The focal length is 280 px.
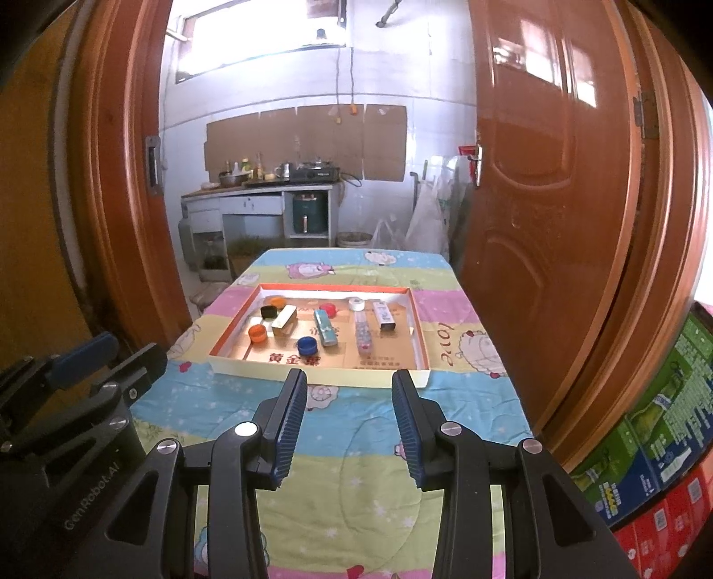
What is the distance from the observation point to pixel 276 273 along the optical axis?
66.3 cm

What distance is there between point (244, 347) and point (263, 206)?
1614 millimetres

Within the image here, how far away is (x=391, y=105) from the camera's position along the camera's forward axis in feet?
5.82

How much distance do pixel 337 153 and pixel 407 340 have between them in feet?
6.74

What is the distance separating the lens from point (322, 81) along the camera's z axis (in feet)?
5.56

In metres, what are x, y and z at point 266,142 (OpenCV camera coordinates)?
(-0.729, -1.393, 1.986)

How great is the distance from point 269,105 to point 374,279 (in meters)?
2.16

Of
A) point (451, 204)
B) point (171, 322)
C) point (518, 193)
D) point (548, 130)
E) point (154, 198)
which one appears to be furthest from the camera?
point (451, 204)

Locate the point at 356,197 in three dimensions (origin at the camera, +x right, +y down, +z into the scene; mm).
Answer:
(41, -882, 2131)

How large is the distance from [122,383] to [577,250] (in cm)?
72.2

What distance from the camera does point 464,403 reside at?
0.32 meters

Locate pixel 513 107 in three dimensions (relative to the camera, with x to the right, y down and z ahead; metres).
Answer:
(0.522, -0.639, 0.601)

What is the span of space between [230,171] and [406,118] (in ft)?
5.25

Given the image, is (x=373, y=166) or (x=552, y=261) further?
(x=373, y=166)

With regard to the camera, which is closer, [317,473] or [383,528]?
[383,528]

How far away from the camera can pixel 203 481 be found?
0.06 meters

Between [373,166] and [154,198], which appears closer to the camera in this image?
[154,198]

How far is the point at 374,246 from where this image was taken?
4.928 feet

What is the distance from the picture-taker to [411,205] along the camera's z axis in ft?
6.97

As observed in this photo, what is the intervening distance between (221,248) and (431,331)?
2050 millimetres

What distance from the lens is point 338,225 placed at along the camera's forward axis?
2.08 metres

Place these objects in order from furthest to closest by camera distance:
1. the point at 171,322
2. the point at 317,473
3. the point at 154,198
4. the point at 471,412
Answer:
the point at 171,322 → the point at 154,198 → the point at 471,412 → the point at 317,473

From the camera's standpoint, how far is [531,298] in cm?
65.7
